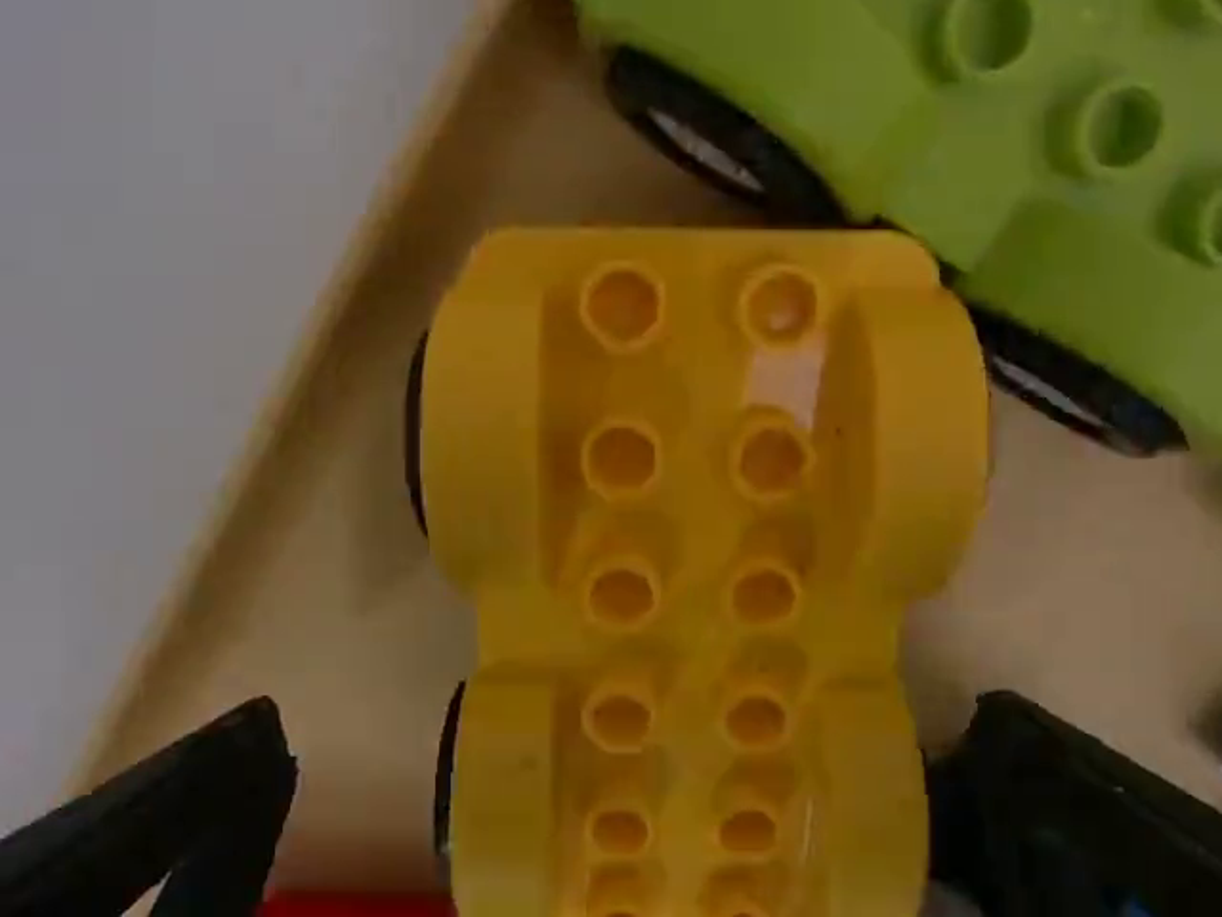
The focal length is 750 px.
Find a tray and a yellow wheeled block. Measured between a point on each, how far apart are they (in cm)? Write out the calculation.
Tray: pixel (312, 602), depth ≈ 10.8 cm
Yellow wheeled block: pixel (707, 444), depth ≈ 8.0 cm
Offset in the image plane ≈ 5.9 cm
Depth offset = 10.8 - 8.0 = 2.8 cm
Straight-line distance = √(offset in the image plane² + depth offset²) = √(5.9² + 2.8²) = 6.5 cm
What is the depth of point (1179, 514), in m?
0.104
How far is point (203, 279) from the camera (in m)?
0.100
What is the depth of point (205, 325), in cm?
10.1
